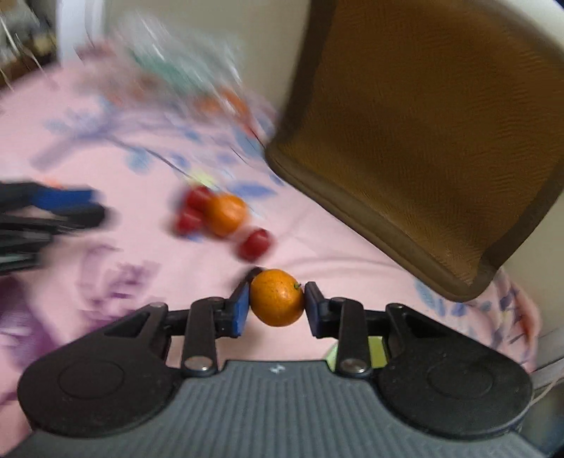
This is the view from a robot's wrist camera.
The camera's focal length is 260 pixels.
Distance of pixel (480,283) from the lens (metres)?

0.277 m

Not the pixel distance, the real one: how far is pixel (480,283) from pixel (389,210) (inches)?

6.8 in

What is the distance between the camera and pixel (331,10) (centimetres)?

23.4 cm

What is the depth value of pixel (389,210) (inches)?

12.6 in

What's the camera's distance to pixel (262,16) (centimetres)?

29.3 cm

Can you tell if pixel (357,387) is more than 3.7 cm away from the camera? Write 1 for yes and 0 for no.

1

